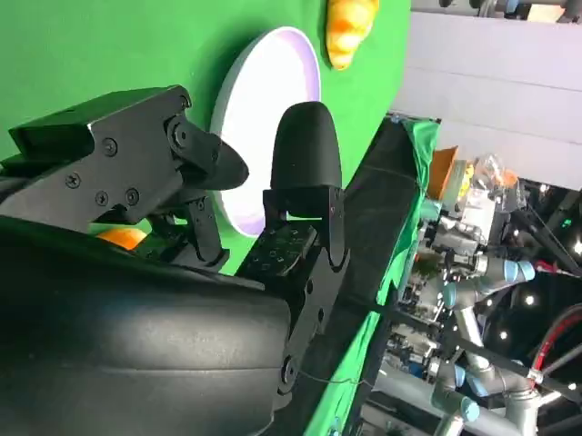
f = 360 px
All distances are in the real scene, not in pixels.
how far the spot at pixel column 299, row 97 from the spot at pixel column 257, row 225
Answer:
15cm
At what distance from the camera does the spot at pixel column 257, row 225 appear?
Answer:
35cm
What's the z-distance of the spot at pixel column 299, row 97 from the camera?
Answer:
38cm
